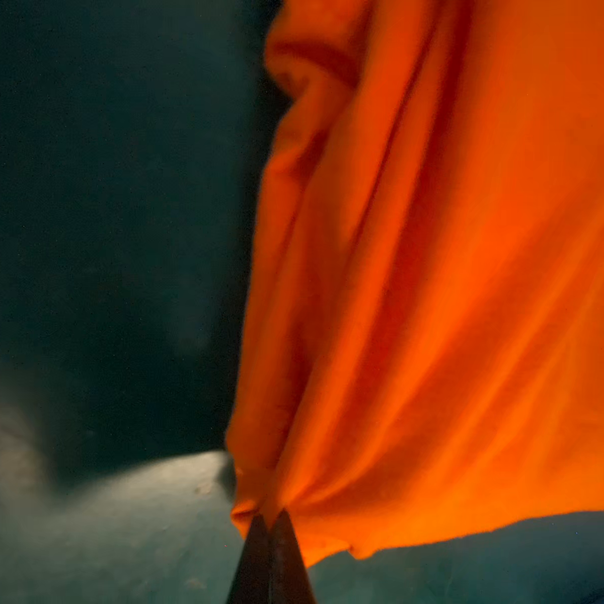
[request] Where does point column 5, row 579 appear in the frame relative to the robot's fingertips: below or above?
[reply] below
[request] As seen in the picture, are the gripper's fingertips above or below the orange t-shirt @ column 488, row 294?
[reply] below
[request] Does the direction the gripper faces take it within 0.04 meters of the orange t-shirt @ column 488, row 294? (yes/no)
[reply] no
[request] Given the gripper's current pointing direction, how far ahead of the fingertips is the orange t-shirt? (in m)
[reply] 0.02
